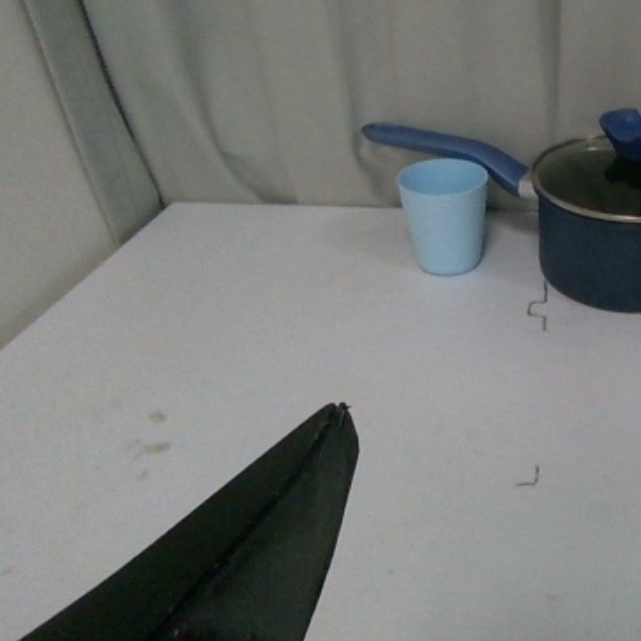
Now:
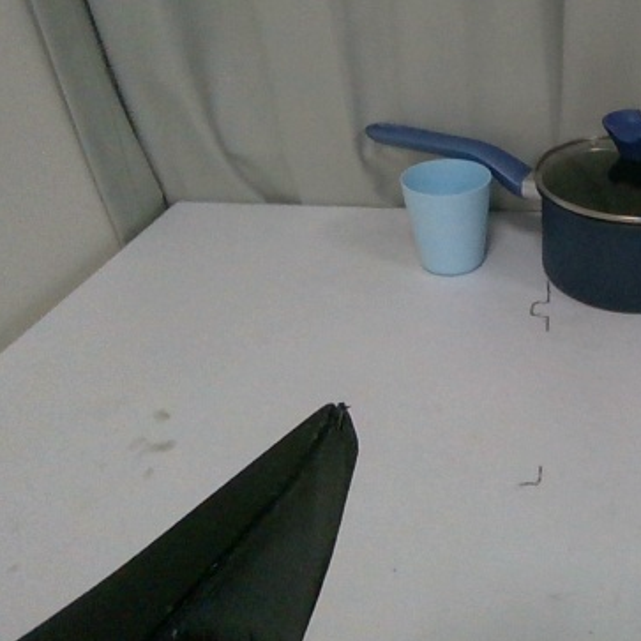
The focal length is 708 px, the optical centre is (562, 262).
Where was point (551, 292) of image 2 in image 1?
[548, 292]
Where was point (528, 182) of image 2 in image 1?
[525, 182]
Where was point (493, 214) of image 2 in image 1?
[490, 214]
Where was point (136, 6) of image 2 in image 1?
[131, 6]
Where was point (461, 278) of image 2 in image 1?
[458, 278]
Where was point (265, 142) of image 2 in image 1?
[261, 142]
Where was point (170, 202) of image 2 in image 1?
[166, 202]
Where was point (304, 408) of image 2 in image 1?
[303, 409]
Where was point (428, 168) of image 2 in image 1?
[424, 168]
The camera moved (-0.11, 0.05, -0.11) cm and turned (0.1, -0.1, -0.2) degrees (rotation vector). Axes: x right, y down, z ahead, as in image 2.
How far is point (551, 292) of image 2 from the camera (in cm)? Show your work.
Same point in image 1: (548, 292)
Lens distortion: small
With the camera's turn undone = (548, 292) rotated by (-0.1, 0.1, 0.2) degrees = (549, 293)
Disparity in x = 549 - 551 = -2 px, too small to triangulate
Estimated depth ≈ 60.2 cm
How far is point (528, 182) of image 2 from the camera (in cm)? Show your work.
Same point in image 1: (525, 182)
Lens distortion: small
With the camera's turn undone = (525, 182) rotated by (-0.1, 0.1, 0.2) degrees = (527, 183)
Disparity in x = 527 - 528 = -1 px, too small to triangulate
Estimated depth ≈ 61.5 cm
